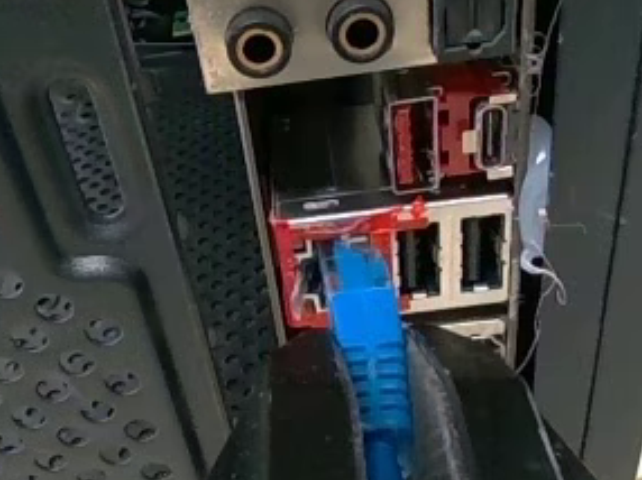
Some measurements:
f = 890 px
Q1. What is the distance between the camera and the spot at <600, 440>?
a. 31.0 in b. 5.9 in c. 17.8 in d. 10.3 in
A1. b

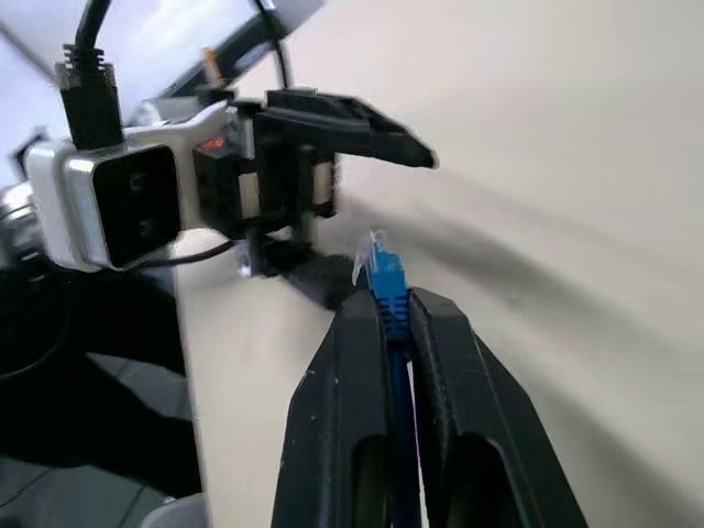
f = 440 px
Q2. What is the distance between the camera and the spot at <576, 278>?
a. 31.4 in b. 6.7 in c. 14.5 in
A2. b

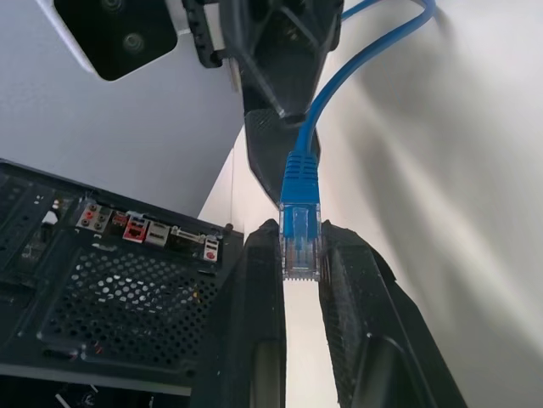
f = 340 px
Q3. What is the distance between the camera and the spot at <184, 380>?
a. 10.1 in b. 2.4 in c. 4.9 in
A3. a

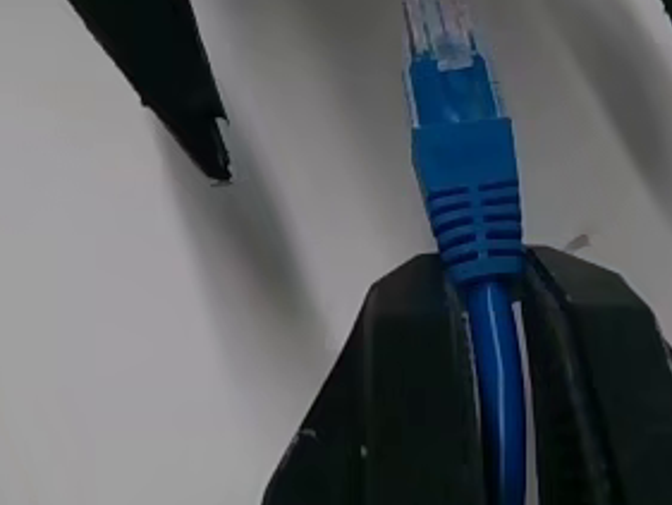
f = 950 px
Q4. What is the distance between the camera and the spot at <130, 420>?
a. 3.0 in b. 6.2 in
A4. b

